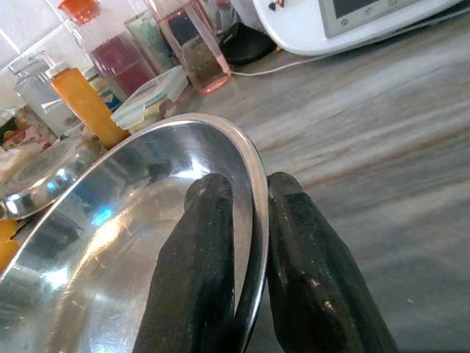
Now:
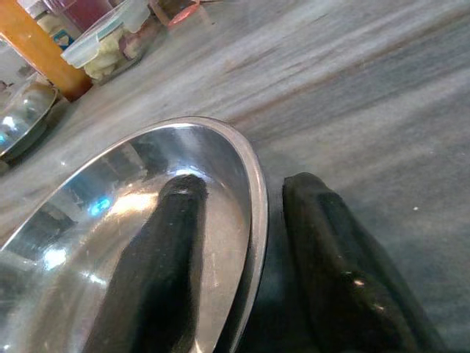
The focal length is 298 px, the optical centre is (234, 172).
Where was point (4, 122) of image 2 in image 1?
[57, 173]
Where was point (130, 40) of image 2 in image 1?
[169, 107]
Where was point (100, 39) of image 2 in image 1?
[146, 107]
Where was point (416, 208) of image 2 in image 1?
[409, 300]
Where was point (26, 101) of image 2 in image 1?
[77, 155]
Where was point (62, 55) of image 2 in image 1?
[112, 117]
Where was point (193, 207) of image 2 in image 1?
on the gripper
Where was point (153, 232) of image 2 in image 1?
on the gripper
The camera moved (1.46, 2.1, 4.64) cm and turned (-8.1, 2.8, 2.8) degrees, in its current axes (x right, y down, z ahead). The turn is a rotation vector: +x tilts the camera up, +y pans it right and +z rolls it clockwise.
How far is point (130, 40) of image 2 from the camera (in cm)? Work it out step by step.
Match in image 1: (169, 107)
Lens distortion: small
Without the rotation = (169, 107) rotated by (8.1, -2.8, -2.8) degrees = (146, 64)
Parallax in y = 64 - 40 = 24 px
Pixels from centre = 64 - 172 = -108 px
Depth = (focal length * move down - pixels from centre * move ahead) / parallax = (298 * 2.1 - (-108) * 4.64) / 24 = (625.8 - (-501.12)) / 24 = 1126.92 / 24 = 47.0 cm
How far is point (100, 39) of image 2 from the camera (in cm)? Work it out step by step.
Match in image 1: (146, 107)
Lens distortion: small
Without the rotation = (146, 107) rotated by (8.1, -2.8, -2.8) degrees = (121, 65)
Parallax in y = 65 - 39 = 26 px
Pixels from centre = 65 - 172 = -107 px
Depth = (focal length * move down - pixels from centre * move ahead) / parallax = (298 * 2.1 - (-107) * 4.64) / 26 = (625.8 - (-496.48)) / 26 = 1122.28 / 26 = 43.2 cm
